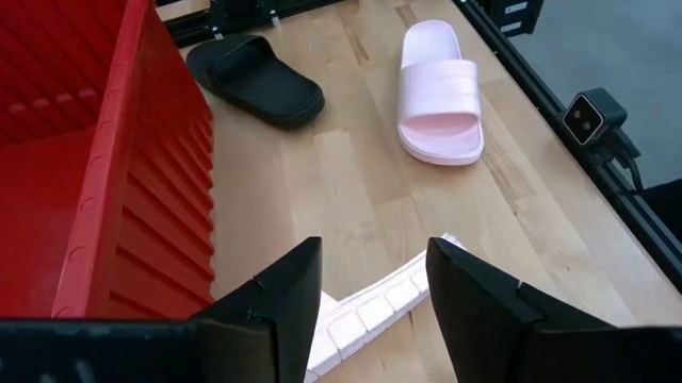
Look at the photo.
Pushing the bin near (108, 136) from its left side in the image, would it travel toward the middle or the edge of the photo?
The middle.
To bring the bin near (108, 136) to the middle of the view, should the viewport pan left or right?
Left.
